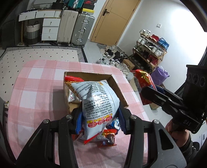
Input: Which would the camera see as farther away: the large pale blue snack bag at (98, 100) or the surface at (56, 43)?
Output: the surface at (56, 43)
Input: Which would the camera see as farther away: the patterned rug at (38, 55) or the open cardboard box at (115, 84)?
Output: the patterned rug
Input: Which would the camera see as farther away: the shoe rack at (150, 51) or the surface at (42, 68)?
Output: the shoe rack at (150, 51)
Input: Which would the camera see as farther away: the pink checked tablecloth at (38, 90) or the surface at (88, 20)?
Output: the surface at (88, 20)
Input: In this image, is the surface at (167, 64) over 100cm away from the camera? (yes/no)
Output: yes
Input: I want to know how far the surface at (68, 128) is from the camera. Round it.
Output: approximately 6cm
